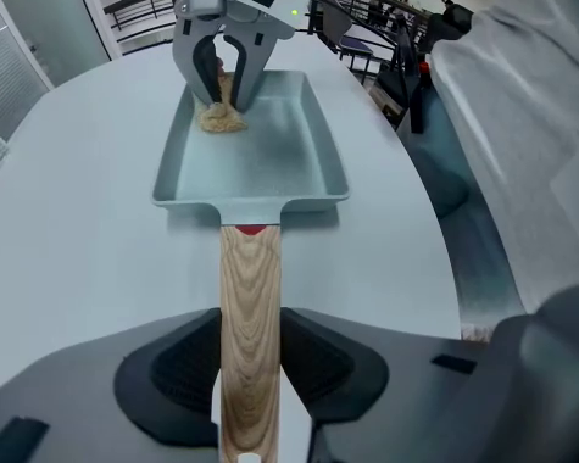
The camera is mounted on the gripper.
Input: The scrubber — depth? [metres] Leave out the unit.
Output: 0.172
Input: Find a pan. Give the pixel, then the depth in metres.
Output: (265, 150), 0.189 m
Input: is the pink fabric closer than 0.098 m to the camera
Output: no pink fabric in view
